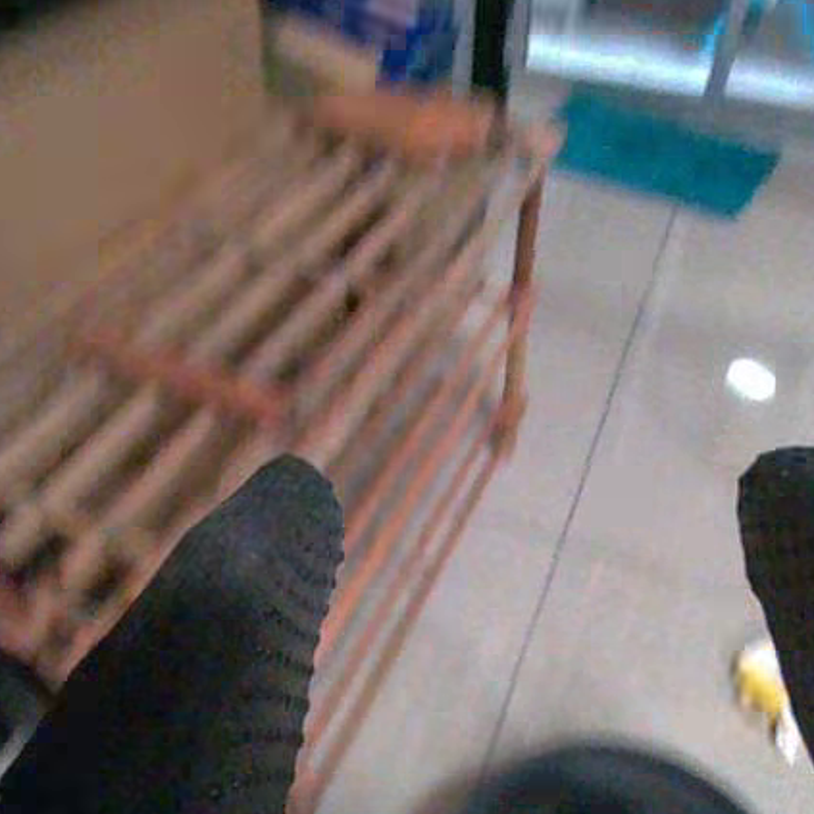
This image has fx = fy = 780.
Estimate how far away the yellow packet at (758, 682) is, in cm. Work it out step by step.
Physical span ≈ 11.4 cm
Edge pixels: (746, 642), (780, 755)
Apparent span = √((780 − 746)² + (755 − 642)²) = 118 px
Depth = focal length × physical span / apparent span = 780 × 11.4 / 118 = 75.4 cm
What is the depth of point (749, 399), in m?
1.07
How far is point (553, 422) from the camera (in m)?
1.03
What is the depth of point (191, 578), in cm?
7.3
